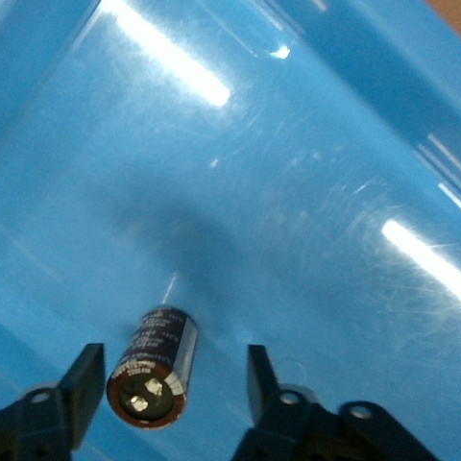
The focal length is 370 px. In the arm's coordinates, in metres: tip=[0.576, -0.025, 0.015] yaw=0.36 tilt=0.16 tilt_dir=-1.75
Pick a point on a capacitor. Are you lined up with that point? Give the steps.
Capacitor: pixel (157, 367)
Where the gripper would land: (174, 375)
Offset right in the picture ≈ -0.001 m
Offset up in the picture ≈ 0.020 m
Picture right, in the arm's axes = (cos(yaw), sin(yaw)) = (cos(0.36), sin(0.36)) = (0.936, 0.352)
Picture up, in the arm's axes = (-sin(yaw), cos(yaw)) = (-0.352, 0.936)
Move = offset right × picture right + offset up × picture up = -0.001 × (0.936, 0.352) + 0.020 × (-0.352, 0.936) = (-0.008, 0.018) m
New position = tip + move = (0.576, -0.025) + (-0.008, 0.018) = (0.568, -0.007) m
Distance to move = √((-0.008)² + 0.018²) = 0.01970 m
Lined up (within 0.02 m)? 0.01970 < 0.02, so yes
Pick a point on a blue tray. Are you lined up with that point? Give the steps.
Blue tray: pixel (320, 192)
Where the gripper would land: (174, 375)
Offset right in the picture ≈ 0.063 m
Offset up in the picture ≈ 0.079 m
Picture right, in the arm's axes = (cos(yaw), sin(yaw)) = (cos(0.36), sin(0.36)) = (0.936, 0.352)
Picture up, in the arm's axes = (-sin(yaw), cos(yaw)) = (-0.352, 0.936)
Move = offset right × picture right + offset up × picture up = 0.063 × (0.936, 0.352) + 0.079 × (-0.352, 0.936) = (0.031, 0.096) m
New position = tip + move = (0.576, -0.025) + (0.031, 0.096) = (0.607, 0.071) m
Distance to move = √(0.031² + 0.096²) = 0.101 m
Lined up (within 0.02 m)? 0.101 ≥ 0.02, so no
